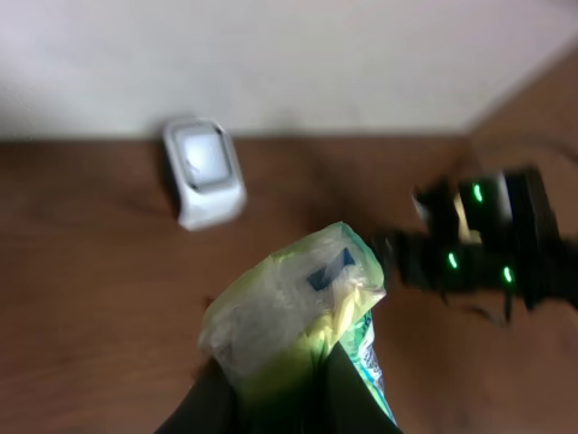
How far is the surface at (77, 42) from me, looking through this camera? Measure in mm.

392 mm

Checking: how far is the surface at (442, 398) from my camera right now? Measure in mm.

624 mm

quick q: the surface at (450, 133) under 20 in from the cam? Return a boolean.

False

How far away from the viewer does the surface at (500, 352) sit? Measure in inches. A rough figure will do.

29 in

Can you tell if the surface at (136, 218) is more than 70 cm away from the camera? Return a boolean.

False

